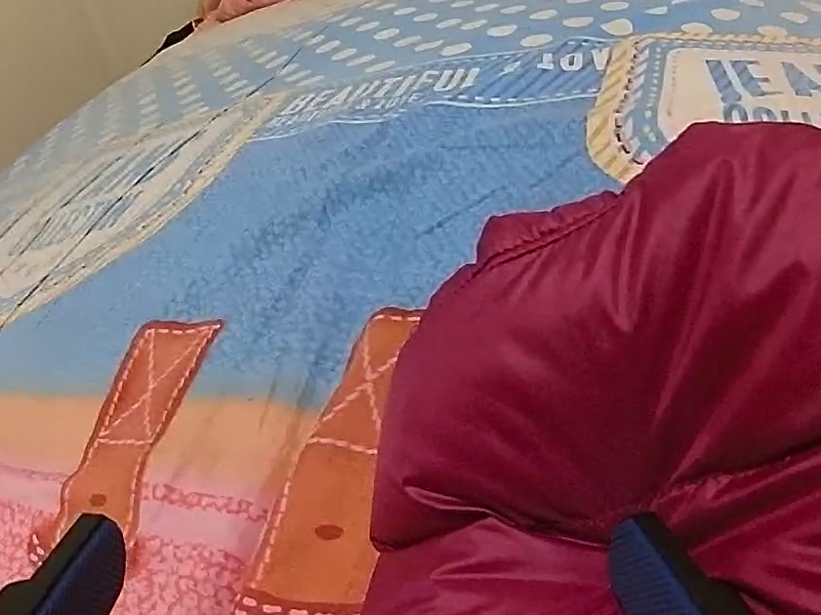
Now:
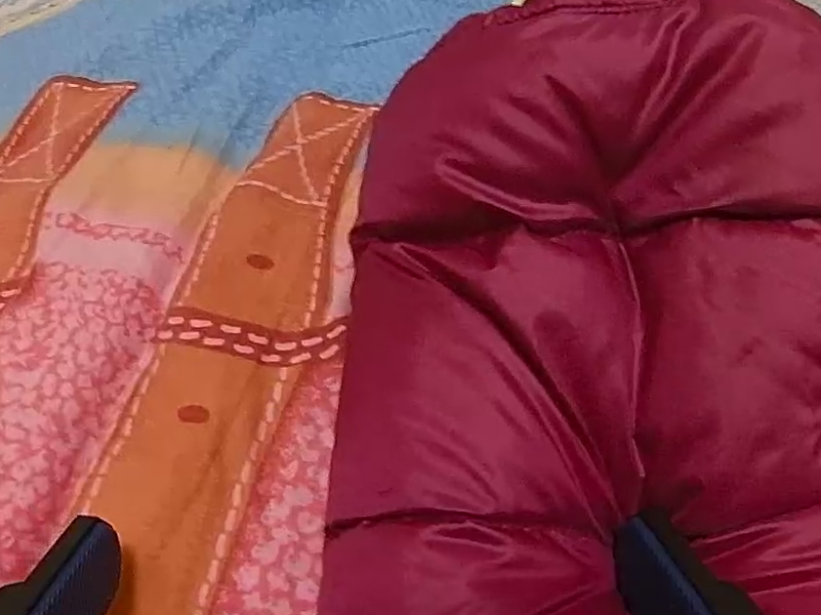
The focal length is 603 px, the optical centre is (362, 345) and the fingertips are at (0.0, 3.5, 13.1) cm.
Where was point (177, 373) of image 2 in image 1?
out of view
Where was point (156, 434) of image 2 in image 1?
out of view
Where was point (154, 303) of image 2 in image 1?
[242, 571]
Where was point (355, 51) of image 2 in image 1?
[430, 238]
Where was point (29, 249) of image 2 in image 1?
[133, 520]
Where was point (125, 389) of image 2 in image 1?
out of view
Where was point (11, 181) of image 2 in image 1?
[116, 443]
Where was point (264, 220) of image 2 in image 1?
[332, 483]
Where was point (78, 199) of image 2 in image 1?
[171, 467]
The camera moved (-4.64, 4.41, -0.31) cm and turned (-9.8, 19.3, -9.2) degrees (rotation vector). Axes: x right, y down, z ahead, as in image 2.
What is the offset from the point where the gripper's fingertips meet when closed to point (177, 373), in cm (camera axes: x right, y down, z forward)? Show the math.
Same point in image 1: out of view, so can't triangulate
Depth by eye ≈ 14.9 cm
Right of the camera ≈ -4.8 cm
Down from the camera ≈ 0.7 cm
From the fingertips = (right, down, depth) − fingertips = (-4.8, 0.7, 14.9) − (0.0, 3.5, 13.1) = (-4.8, -2.8, 1.8) cm
Is that point where the fingertips would close? no
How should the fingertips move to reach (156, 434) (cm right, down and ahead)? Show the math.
Same point in image 1: out of view, so can't triangulate
Depth by eye ≈ 13.8 cm
Right of the camera ≈ -5.0 cm
Down from the camera ≈ 2.2 cm
From the fingertips = (right, down, depth) − fingertips = (-5.0, 2.2, 13.8) − (0.0, 3.5, 13.1) = (-5.0, -1.3, 0.7) cm
Is that point where the fingertips would close? maybe
